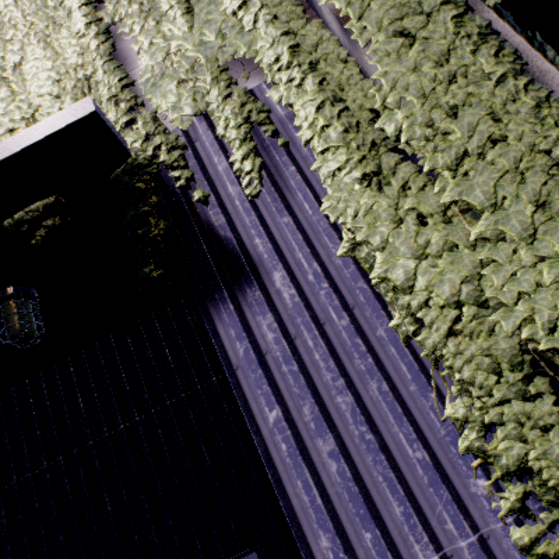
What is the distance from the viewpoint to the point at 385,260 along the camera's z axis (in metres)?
2.16

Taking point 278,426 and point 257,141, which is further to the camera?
point 257,141

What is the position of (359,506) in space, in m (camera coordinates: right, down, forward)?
(0.34, 0.97, 1.95)

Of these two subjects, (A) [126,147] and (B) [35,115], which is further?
(B) [35,115]

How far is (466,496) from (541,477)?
299 mm

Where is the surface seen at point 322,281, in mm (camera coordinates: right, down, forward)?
(220, 10, 2325)

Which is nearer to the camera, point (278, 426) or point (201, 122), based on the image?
point (278, 426)

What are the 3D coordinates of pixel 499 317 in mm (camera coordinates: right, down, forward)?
(901, 157, 1860)

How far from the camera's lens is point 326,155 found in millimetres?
2508

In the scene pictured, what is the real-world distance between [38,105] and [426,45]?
2.53 m

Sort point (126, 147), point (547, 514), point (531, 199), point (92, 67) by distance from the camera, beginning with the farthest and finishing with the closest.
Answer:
point (92, 67)
point (126, 147)
point (531, 199)
point (547, 514)

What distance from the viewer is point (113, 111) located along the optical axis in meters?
2.91

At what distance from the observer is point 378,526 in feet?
6.26

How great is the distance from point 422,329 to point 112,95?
2.45 metres

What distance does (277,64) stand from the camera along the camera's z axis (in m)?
2.75

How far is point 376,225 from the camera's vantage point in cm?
225

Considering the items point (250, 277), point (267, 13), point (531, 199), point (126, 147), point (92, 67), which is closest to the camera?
point (531, 199)

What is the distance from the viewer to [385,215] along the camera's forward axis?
2.25 metres

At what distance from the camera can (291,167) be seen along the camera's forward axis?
2604 mm

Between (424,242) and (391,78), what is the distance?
34.8 inches

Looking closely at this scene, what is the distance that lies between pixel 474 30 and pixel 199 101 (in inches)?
64.3

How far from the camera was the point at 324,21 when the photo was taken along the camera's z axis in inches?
114

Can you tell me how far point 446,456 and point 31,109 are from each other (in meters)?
3.26
